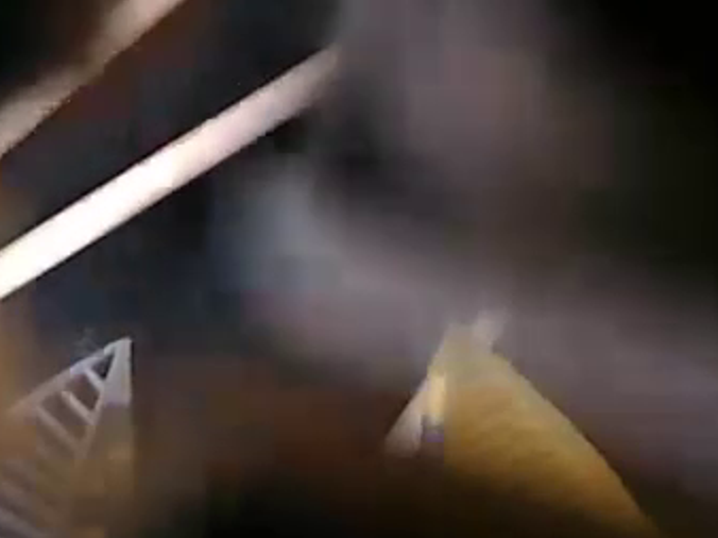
Let me know the depth of the point at x=481, y=215. Report lengths in centimetres. Format: JSON

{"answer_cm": 13.4}

Find which of the point at x=24, y=422 and the point at x=651, y=92 lies farther from the camera. Format: JSON

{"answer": "point at x=651, y=92"}

What is the depth value of the point at x=92, y=211 in centimetres? Format: JSON

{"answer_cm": 13.4}

